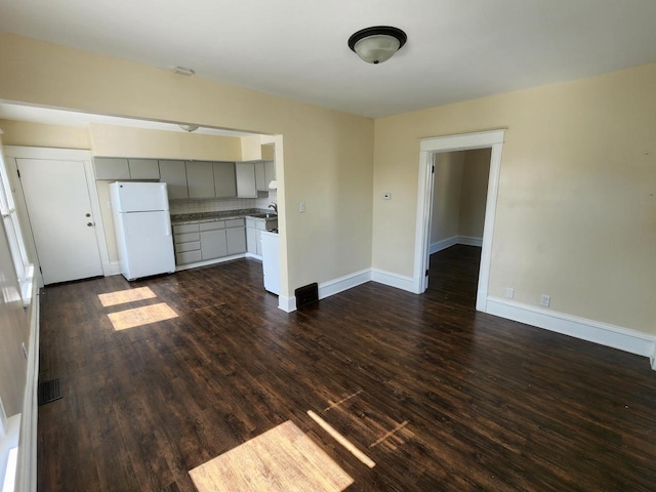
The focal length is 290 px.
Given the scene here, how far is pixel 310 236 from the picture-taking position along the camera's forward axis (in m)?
3.73

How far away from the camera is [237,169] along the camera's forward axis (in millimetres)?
6145

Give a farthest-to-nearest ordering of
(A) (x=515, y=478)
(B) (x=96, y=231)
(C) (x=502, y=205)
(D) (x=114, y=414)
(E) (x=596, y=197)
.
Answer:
(B) (x=96, y=231) → (C) (x=502, y=205) → (E) (x=596, y=197) → (D) (x=114, y=414) → (A) (x=515, y=478)

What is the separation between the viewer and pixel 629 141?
2508mm

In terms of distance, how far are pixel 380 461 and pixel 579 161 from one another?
3093 millimetres

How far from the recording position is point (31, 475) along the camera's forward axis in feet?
4.81

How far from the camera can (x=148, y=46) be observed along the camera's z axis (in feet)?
6.50

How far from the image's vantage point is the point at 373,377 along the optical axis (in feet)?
7.91

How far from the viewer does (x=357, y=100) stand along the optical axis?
330cm

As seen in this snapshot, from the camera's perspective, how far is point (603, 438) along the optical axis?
1.82 metres

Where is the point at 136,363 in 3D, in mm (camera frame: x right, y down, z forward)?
(-1714, 1052, 2611)

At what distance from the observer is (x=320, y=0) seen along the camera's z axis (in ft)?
4.92

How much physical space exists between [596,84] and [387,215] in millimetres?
2519

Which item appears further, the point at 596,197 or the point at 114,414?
the point at 596,197

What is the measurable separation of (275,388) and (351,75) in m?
2.68

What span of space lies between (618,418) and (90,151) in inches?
273

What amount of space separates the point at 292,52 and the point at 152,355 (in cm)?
286

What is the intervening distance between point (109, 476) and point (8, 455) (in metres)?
0.61

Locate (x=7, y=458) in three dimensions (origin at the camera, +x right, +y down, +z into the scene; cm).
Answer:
(-126, 83, 114)

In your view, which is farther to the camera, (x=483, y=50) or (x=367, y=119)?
(x=367, y=119)

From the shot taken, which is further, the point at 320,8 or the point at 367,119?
the point at 367,119

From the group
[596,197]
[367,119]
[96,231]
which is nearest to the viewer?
[596,197]

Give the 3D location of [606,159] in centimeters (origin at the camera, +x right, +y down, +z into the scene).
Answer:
(250, -78, 262)
